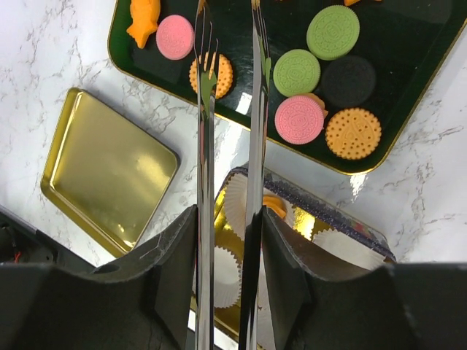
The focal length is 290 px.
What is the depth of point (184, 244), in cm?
10.4
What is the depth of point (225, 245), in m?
0.31
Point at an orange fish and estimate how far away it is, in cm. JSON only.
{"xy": [144, 11], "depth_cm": 30.1}
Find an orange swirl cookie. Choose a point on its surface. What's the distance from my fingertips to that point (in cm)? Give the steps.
Where the fingertips would meet: pixel (228, 215), depth: about 14.9 cm
Orange swirl cookie: pixel (354, 129), depth: about 26.0 cm
Forward = object depth - fingertip depth = 26.0 - 14.9 = 11.1 cm
Right of the fingertips: about 11.4 cm
Down from the fingertips: about -6.3 cm
Total distance = sqrt(forward^2 + right^2 + down^2) = sqrt(11.1^2 + 11.4^2 + (-6.3)^2) = 17.1 cm
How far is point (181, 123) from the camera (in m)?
0.33
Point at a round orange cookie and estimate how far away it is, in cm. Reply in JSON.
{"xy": [226, 72], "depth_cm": 28.8}
